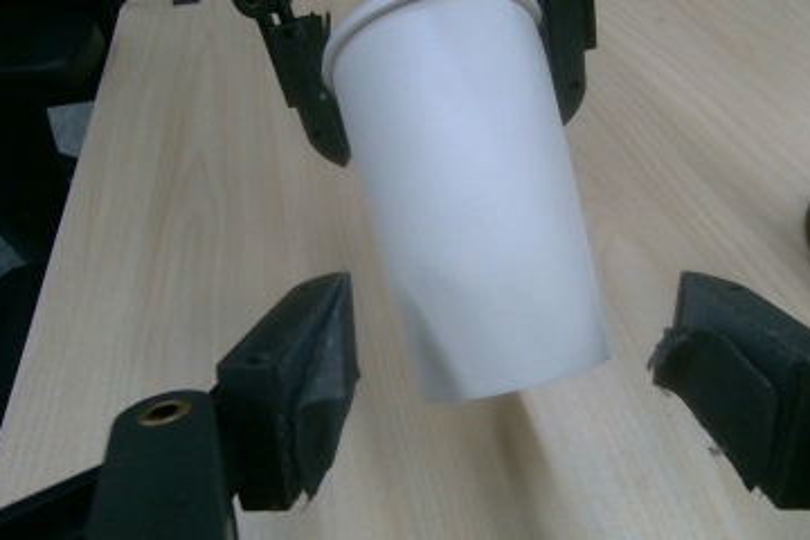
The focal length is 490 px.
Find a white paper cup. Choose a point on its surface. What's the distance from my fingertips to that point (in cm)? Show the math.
Where the fingertips would meet: pixel (507, 298), depth ≈ 11.2 cm
White paper cup: pixel (439, 82), depth ≈ 10.4 cm
Ahead = object depth − fingertip depth = 10.4 − 11.2 = -0.8 cm
Right of the fingertips ≈ -1.5 cm
Down from the fingertips ≈ -4.7 cm
Total distance = √(ahead² + right² + down²) = √((-0.8)² + (-1.5)² + (-4.7)²) = 5.0 cm
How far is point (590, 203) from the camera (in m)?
0.24
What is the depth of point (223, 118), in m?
0.29
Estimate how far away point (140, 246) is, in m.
0.23
